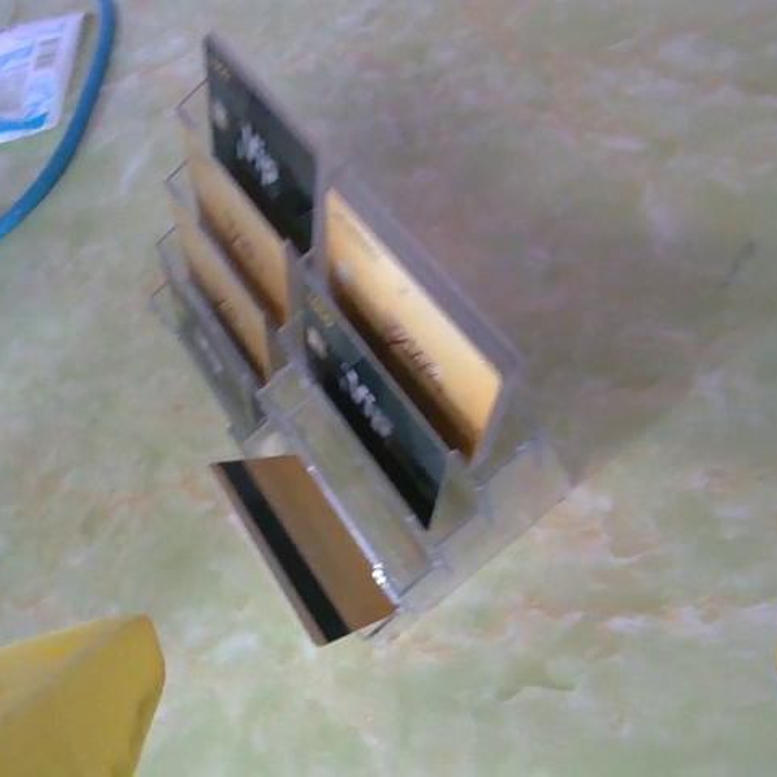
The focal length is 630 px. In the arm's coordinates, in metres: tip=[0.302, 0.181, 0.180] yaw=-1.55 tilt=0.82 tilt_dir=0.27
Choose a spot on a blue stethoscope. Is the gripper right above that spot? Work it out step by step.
Blue stethoscope: at (7, 222)
Where the gripper would land: (577, 628)
Offset right in the image: about -0.332 m
Offset up in the image: about 0.243 m
Image right, in the arm's axes = (cos(yaw), sin(yaw)) = (cos(-1.55), sin(-1.55)) = (0.021, -1.000)
Image up, in the arm's axes = (-sin(yaw), cos(yaw)) = (1.000, 0.021)
Move = offset right * image right + offset up * image up = -0.332 * (0.021, -1.000) + 0.243 * (1.000, 0.021) = (0.236, 0.337) m
New position = tip + move = (0.302, 0.181) + (0.236, 0.337) = (0.538, 0.518) m
Distance to move = sqrt(0.236^2 + 0.337^2) = 0.411 m
Lined up (within 0.02 m)? 0.411 >= 0.02, so no
